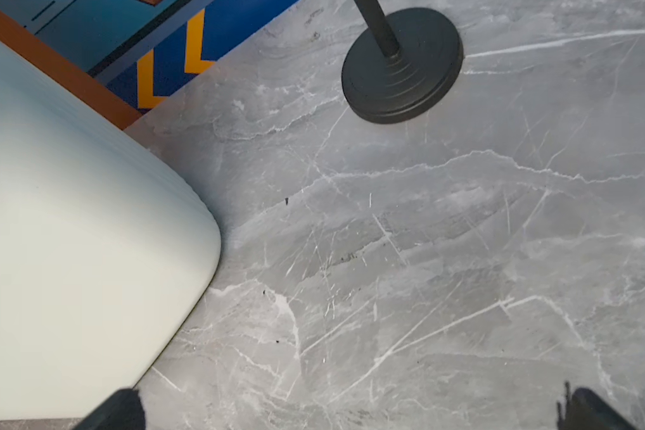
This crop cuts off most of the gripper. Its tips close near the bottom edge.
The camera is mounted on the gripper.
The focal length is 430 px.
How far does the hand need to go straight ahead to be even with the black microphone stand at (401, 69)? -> The black microphone stand at (401, 69) is 303 millimetres ahead.
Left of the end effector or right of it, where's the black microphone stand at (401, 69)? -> For the black microphone stand at (401, 69), it's right.
